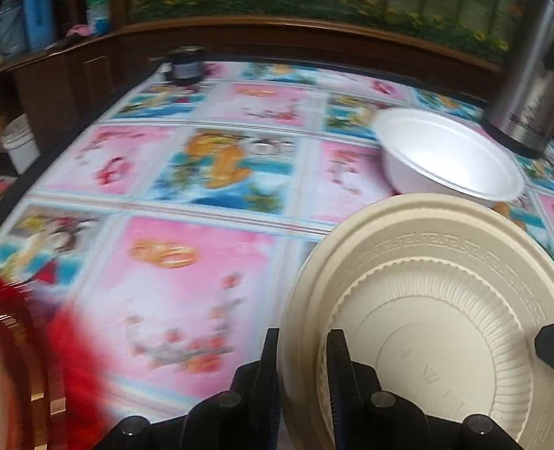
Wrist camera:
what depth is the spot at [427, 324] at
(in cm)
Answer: ~13.5 cm.
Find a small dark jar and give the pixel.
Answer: [186, 64]
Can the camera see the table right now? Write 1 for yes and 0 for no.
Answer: 1
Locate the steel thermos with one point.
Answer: [538, 75]
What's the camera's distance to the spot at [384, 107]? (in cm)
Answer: ~40.6 cm.
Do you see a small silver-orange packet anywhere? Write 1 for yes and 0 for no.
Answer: 0
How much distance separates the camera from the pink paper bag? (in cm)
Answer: Not in the image.
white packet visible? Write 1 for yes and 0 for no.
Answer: 0
